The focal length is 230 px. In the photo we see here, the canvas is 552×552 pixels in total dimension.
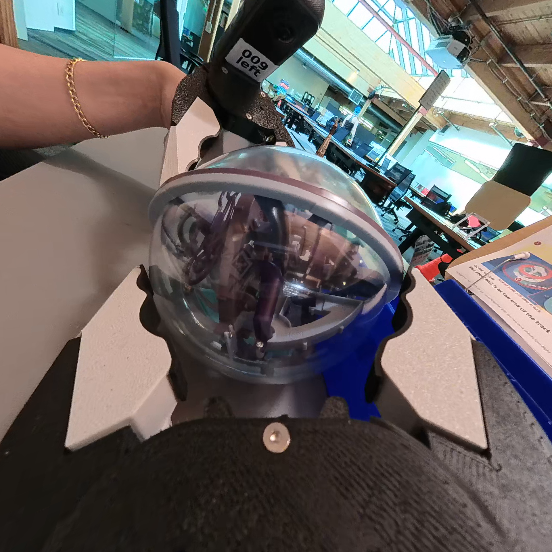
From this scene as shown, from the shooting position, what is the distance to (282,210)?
3.83 inches

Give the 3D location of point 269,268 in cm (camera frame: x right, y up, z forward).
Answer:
(-0.3, 0.4, 10.7)

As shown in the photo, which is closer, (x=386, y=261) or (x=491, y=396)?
(x=491, y=396)

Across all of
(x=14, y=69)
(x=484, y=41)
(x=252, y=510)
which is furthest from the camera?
(x=484, y=41)

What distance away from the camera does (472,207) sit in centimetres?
168.4

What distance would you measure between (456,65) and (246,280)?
20.033ft

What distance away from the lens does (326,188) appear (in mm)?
106

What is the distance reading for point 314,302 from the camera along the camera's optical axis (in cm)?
11.4

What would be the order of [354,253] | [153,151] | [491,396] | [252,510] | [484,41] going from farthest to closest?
[484,41] → [153,151] → [354,253] → [491,396] → [252,510]

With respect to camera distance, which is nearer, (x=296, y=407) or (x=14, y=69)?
(x=296, y=407)

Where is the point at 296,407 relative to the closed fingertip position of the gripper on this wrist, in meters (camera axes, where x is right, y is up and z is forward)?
(0.017, -0.123, 0.038)

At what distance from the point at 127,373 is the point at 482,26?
6831 millimetres

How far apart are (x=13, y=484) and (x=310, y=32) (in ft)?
0.867

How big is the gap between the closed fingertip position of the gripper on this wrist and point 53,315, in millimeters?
153

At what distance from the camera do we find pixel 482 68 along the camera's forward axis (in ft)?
14.678

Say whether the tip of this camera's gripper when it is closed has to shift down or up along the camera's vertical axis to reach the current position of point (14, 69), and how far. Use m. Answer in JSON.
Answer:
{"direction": "up", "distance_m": 0.180}

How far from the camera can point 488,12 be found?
141.07 inches

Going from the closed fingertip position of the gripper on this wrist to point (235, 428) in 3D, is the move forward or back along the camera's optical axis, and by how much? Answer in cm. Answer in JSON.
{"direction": "back", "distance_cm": 10.2}

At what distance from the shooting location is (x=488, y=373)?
0.067m

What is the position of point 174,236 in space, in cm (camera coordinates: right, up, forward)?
(-5.0, 1.9, 11.4)

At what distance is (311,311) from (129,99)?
0.297 m

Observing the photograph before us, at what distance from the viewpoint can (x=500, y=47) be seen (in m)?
4.213

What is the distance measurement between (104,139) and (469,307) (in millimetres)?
569

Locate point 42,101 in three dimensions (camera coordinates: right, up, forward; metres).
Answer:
(-0.233, 0.174, 0.231)

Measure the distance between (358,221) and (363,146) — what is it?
538.3 centimetres

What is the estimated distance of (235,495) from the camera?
4.2 centimetres

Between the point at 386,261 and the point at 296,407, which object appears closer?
the point at 386,261
